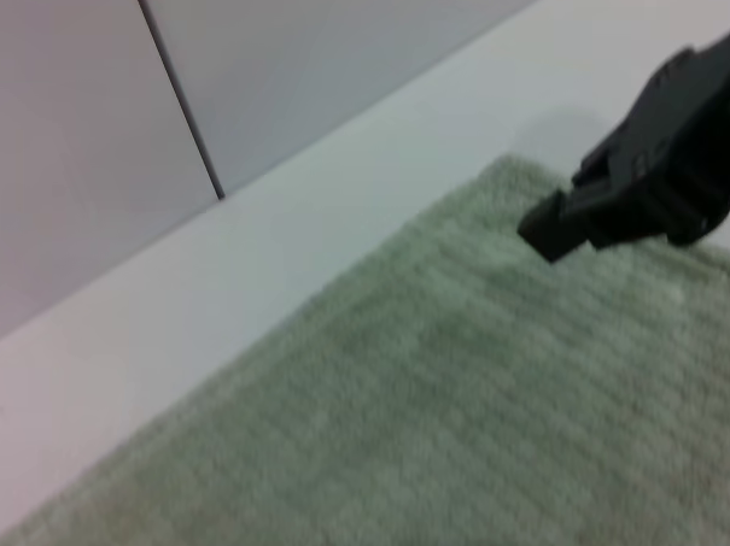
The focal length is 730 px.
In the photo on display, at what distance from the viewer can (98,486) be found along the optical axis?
11.49 inches

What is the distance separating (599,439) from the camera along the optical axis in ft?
0.909

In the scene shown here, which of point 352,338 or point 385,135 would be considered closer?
point 352,338

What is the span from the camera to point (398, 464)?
0.916 feet

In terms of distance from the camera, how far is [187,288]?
36.6 centimetres

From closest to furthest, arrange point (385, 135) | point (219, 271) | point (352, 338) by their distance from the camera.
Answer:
1. point (352, 338)
2. point (219, 271)
3. point (385, 135)

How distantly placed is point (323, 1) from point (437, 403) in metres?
0.222

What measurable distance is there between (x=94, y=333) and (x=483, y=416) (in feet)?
0.626

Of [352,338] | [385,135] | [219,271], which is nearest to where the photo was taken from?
[352,338]

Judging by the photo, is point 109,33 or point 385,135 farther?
point 385,135

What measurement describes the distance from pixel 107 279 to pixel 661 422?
0.269 metres

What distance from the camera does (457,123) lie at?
424mm

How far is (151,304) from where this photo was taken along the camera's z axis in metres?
0.362

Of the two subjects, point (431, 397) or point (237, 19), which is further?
point (237, 19)

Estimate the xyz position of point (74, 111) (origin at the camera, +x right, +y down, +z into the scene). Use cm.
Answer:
(-13.0, -7.3, 33.1)

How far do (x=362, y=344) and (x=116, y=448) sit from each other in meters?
0.111

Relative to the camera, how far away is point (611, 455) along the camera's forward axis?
27.2 centimetres

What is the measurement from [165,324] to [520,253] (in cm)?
17.1

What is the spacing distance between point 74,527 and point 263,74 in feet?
0.773

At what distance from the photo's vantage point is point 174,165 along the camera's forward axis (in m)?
0.380

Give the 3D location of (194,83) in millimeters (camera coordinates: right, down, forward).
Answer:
(-84, -94, 365)

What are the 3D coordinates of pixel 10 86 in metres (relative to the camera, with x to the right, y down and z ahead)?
(-0.148, -0.078, 0.307)

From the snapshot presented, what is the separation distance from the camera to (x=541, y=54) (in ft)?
1.502
